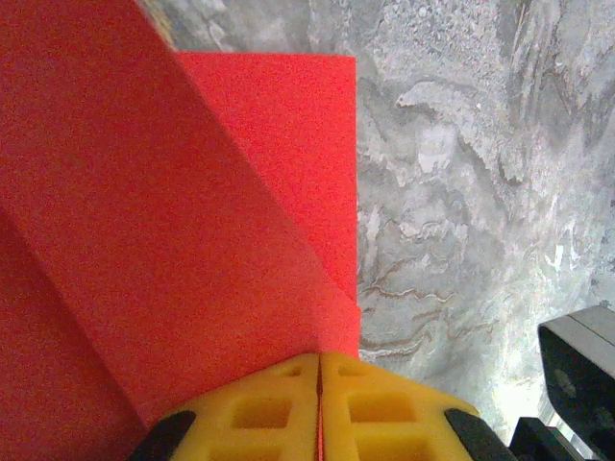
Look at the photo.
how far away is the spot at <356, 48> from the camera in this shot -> Roughly 0.083 m
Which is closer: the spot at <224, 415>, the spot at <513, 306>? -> The spot at <224, 415>
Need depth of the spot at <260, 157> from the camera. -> Roughly 0.067 m
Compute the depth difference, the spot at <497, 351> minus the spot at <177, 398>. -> Roughly 0.159 m
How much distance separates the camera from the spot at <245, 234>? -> Roughly 0.065 m
